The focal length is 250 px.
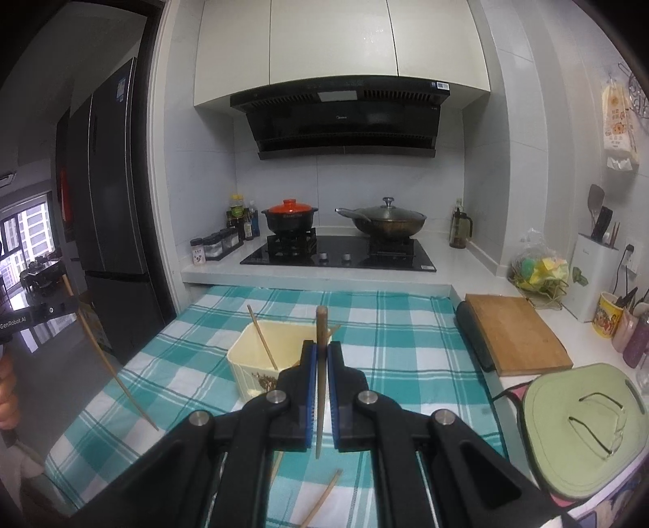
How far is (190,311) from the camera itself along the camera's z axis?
748 millimetres

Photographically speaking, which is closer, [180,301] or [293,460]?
[293,460]

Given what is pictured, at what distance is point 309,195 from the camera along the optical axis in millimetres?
1290

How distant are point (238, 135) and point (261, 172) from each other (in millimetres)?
278

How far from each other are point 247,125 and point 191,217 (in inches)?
25.78

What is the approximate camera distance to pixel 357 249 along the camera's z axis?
1079 millimetres

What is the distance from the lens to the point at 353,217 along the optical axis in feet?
2.613

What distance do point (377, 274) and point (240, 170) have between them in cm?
101.1

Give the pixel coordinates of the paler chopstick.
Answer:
(321, 325)

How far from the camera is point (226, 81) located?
29.66 inches

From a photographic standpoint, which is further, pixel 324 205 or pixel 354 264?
pixel 324 205

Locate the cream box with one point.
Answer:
(247, 361)

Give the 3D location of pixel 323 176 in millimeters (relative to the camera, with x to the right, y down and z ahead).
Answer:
(16, -549, 1233)

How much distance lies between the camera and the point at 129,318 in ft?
3.550

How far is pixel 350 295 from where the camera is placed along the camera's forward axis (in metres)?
0.805

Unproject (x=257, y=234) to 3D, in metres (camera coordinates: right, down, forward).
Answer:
(-0.353, -0.260, 1.367)

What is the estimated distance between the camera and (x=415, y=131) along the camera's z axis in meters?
0.918

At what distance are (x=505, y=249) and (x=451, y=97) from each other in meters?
0.719

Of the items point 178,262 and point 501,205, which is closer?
point 501,205
